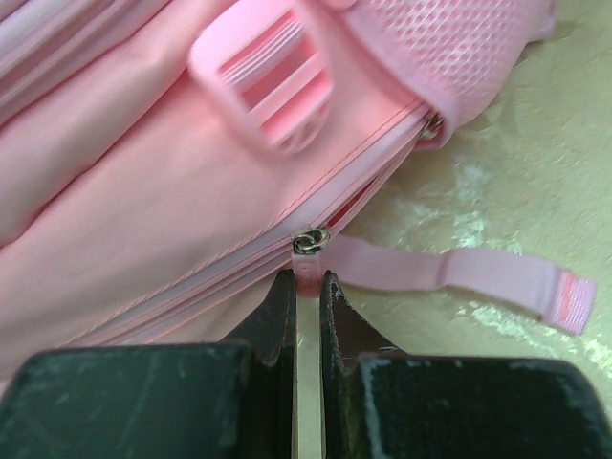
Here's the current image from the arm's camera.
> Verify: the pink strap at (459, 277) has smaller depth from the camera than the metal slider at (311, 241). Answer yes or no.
No.
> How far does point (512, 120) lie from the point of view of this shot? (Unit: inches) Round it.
About 8 in.
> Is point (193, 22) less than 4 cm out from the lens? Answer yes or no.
No.
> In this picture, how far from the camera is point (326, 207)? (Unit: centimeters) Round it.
About 13 cm.
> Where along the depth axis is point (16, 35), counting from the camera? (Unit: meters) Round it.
About 0.08 m.
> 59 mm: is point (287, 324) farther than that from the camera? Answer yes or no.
Yes.
